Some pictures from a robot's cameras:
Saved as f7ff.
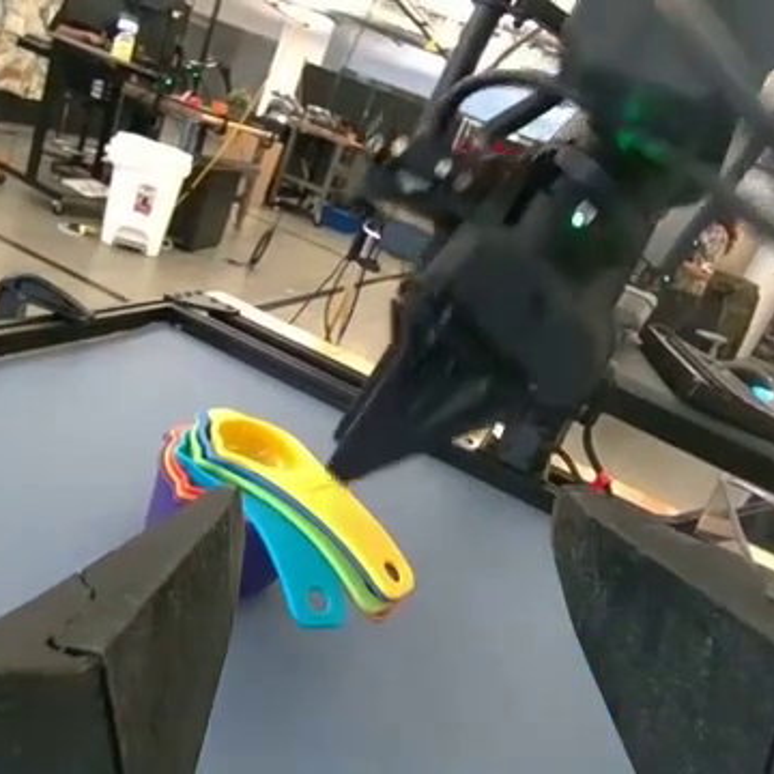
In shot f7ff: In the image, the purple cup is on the left.
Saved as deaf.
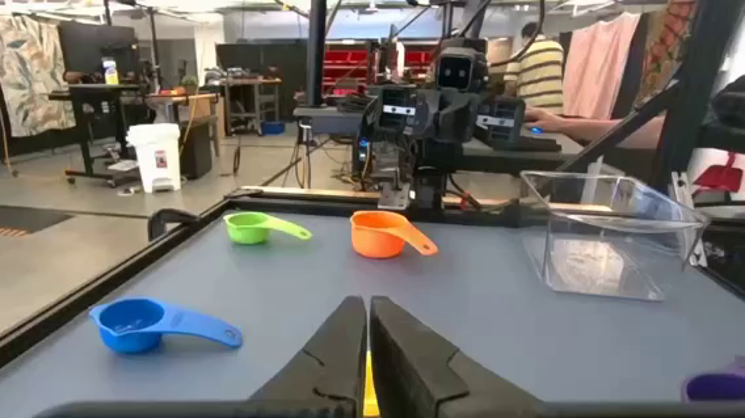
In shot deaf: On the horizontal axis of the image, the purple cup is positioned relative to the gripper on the right.
